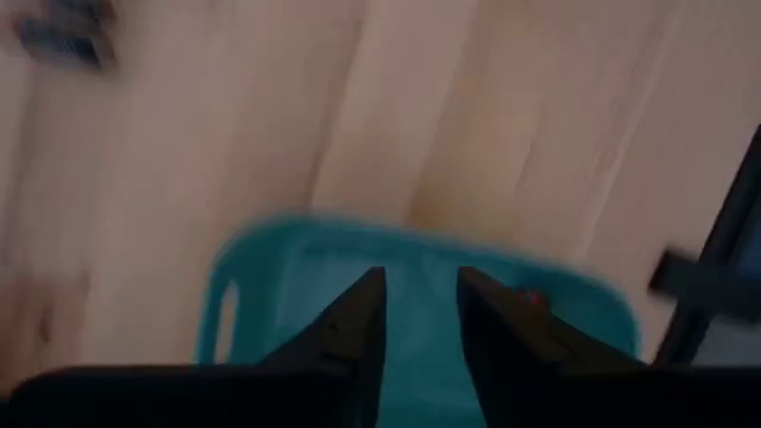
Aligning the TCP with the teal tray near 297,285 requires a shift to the left.
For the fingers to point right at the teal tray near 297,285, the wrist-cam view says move down.
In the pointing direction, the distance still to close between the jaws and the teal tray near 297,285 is 7 centimeters.
